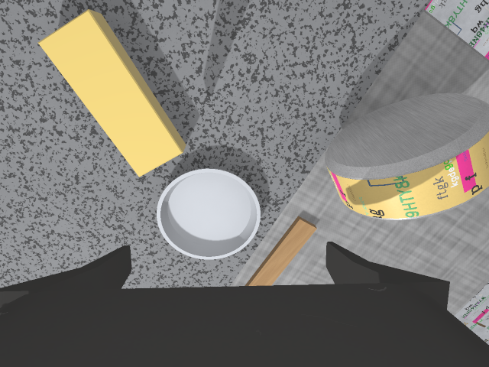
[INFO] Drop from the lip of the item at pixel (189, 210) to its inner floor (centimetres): 0.9
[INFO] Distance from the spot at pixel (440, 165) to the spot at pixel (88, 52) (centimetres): 18.5
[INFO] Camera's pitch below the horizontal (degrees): 67
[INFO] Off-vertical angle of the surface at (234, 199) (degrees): 90
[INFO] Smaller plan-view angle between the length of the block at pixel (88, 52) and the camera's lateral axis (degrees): 62
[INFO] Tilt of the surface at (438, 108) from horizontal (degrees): 90
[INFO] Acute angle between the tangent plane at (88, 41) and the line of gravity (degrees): 90
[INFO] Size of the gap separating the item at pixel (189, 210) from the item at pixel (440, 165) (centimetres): 5.3
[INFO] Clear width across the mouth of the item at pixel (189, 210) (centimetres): 6.9
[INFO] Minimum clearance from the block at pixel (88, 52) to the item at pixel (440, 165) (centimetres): 8.8
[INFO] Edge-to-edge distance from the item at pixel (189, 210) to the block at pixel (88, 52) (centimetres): 1.4
